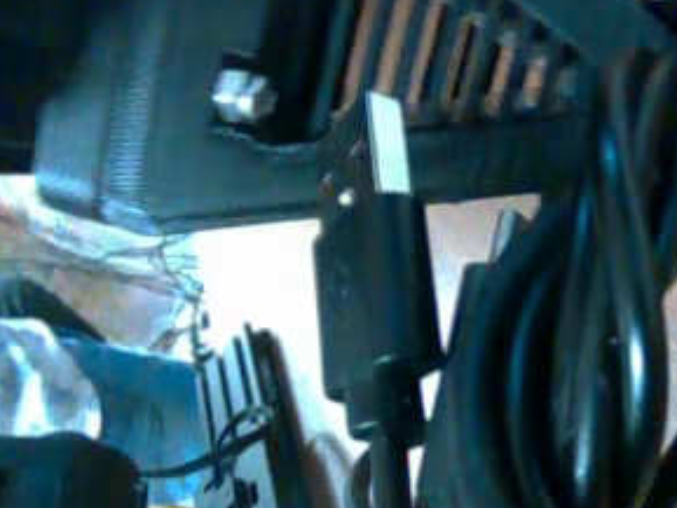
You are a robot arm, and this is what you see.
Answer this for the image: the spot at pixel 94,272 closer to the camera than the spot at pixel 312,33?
no
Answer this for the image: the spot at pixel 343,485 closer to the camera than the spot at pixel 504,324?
no
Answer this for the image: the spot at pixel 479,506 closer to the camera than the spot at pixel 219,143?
yes
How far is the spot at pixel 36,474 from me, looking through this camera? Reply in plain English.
Maybe 30.8 cm.
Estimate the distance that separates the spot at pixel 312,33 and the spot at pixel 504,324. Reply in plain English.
Approximately 4.4 cm.
